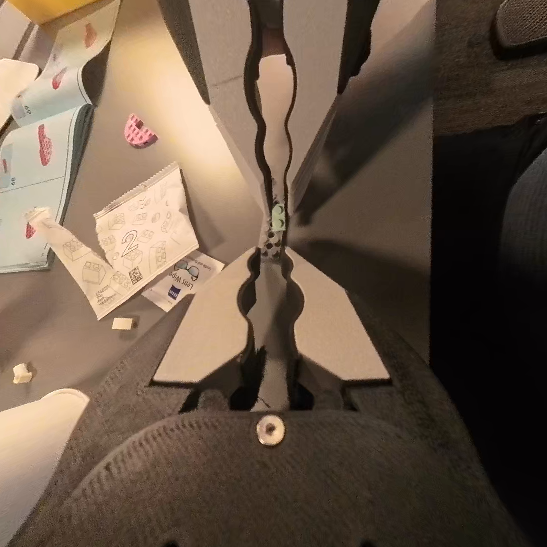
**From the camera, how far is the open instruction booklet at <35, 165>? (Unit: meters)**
0.261 meters

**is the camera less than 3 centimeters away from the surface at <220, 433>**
no

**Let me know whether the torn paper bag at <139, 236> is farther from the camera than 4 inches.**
yes

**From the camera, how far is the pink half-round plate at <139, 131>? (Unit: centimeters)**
22.7 centimeters

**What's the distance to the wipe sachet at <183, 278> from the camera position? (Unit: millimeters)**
171 millimeters

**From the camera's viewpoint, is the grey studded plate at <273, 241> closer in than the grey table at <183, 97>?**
yes

